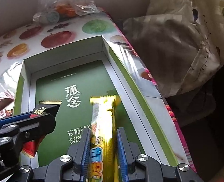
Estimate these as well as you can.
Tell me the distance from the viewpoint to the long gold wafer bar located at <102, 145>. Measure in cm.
About 10.5 cm.
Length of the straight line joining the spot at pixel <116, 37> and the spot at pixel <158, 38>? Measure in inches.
Roughly 9.5 in in a straight line.
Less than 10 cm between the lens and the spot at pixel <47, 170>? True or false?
true
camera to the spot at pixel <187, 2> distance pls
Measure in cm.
38.8 cm from the camera.
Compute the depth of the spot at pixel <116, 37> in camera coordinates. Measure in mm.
Roughly 291 mm.
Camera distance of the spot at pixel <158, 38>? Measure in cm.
About 45.7 cm.
